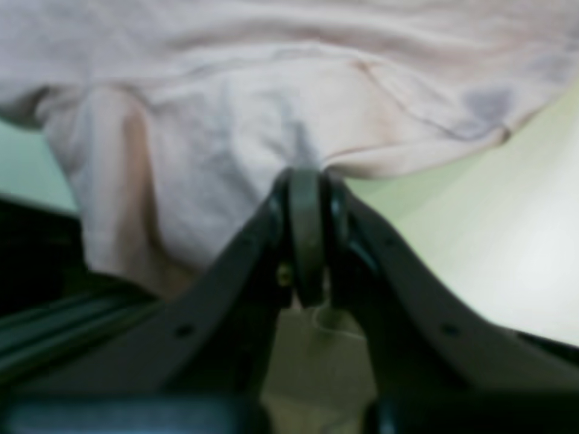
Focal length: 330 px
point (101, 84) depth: 17.1cm
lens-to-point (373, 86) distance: 15.1cm
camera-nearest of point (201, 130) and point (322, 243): point (322, 243)
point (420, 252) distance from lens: 16.6cm
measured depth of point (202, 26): 16.6cm
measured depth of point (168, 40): 16.9cm
